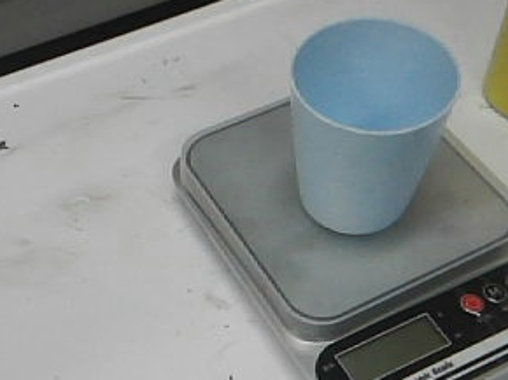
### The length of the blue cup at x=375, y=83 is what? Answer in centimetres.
About 10.0cm.

